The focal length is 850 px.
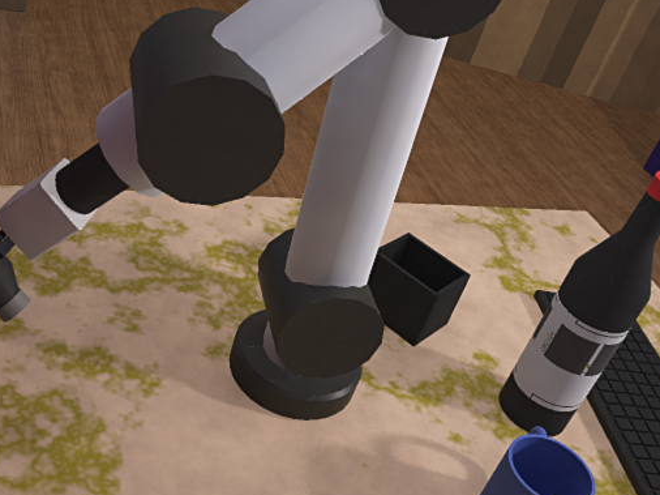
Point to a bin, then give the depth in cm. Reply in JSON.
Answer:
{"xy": [407, 294], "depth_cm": 95.5}

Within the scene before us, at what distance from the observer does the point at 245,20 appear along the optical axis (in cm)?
58.2

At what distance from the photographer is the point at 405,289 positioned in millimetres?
956

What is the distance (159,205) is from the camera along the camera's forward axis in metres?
1.051

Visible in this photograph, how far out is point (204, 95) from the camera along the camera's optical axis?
1.779 ft

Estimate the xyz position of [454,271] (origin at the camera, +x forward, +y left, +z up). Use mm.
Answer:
(991, -143, -27)

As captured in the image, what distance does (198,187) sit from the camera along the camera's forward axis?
0.585 m

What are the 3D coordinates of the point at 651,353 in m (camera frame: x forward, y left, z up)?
(1.073, -0.392, -0.129)

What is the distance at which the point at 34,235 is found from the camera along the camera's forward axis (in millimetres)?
653

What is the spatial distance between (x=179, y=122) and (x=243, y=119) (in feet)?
0.139

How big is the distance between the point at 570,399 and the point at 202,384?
37.3cm

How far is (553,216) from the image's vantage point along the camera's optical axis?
4.358ft

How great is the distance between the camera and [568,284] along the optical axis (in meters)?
0.845
